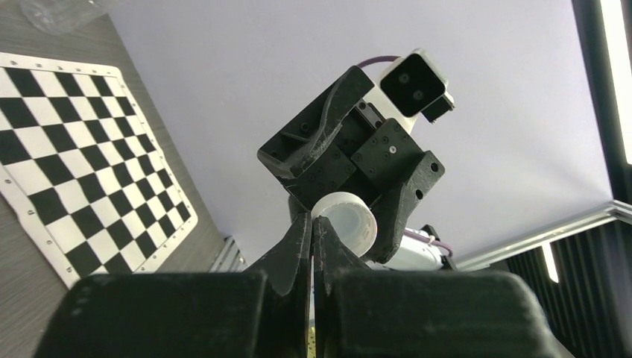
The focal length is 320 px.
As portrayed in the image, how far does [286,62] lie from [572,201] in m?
0.79

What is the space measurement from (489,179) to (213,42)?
0.72 m

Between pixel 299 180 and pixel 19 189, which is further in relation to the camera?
pixel 19 189

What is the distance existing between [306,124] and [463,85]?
2.085ft

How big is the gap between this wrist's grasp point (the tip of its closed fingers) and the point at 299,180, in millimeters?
89

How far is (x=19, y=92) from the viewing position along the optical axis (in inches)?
15.20

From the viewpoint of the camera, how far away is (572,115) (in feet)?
2.50

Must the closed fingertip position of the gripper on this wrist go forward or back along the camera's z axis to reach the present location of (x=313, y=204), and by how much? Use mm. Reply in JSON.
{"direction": "forward", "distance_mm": 88}

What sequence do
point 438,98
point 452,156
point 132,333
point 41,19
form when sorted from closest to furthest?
point 132,333, point 438,98, point 41,19, point 452,156

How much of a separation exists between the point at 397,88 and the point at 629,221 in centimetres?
91.8

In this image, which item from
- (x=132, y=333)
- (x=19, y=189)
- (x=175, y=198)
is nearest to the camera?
(x=132, y=333)

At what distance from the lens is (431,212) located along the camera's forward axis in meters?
0.81

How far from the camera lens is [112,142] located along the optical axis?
1.695 ft

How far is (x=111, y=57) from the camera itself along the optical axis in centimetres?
60.8

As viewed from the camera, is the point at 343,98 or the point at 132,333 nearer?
the point at 132,333

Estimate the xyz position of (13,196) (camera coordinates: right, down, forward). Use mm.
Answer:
(-315, 18, 333)

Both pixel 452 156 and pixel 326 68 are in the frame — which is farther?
pixel 452 156

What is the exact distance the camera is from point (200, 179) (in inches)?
30.01

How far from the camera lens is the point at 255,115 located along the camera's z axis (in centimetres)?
73.1

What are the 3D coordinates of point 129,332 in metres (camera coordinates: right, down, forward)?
(-0.018, 0.015, 0.031)

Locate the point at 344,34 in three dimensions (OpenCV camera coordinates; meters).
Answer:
(0.062, -0.314, 0.696)

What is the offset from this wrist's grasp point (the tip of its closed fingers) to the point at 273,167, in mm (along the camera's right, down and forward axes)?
(-22, -26, 47)

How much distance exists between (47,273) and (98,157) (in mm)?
190

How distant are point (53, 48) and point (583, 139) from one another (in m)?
1.09

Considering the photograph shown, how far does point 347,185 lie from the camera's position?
25.5 cm

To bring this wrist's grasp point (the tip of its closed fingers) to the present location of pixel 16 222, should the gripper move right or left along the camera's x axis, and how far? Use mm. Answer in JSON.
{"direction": "left", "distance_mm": 304}

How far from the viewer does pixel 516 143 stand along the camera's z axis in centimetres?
77.3
